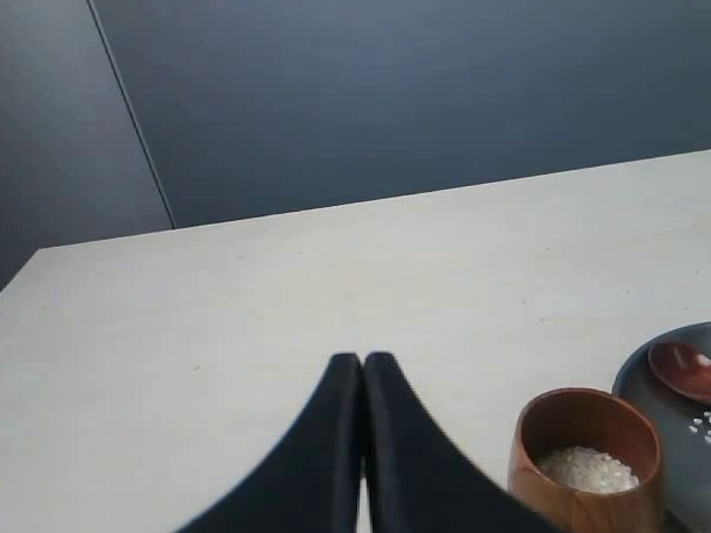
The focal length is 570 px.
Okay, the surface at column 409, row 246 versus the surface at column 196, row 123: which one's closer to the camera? That's the surface at column 409, row 246.
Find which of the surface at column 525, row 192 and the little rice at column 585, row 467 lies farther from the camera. The surface at column 525, row 192 is further.
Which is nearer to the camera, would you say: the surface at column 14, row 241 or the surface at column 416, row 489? The surface at column 416, row 489.
